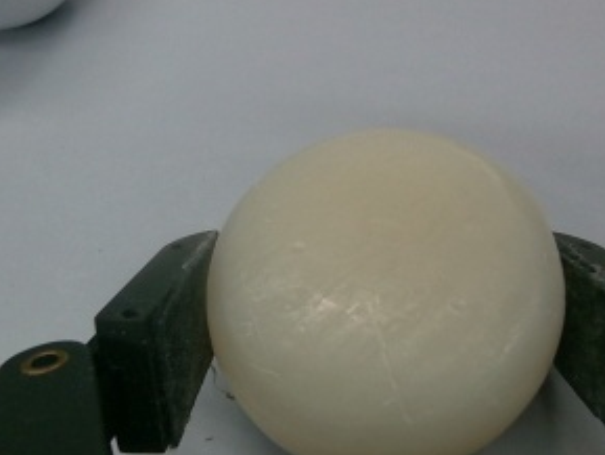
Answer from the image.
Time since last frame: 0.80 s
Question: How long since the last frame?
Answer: 0.80 s

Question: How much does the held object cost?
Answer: I can't tell its price from the photo.

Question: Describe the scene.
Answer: A smooth, cream-coloured rounded object with a few scratches sits between two dark gripper jaws. Behind it is a plain, pale grey surface. Part of another pale, rounded object shows in the top left corner.

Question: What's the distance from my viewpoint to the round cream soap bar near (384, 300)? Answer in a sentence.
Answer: It's about 0.071 m away.

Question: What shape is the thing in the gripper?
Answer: It looks round, like a ball or a thick rounded disc.

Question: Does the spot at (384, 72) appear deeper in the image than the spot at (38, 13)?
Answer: no

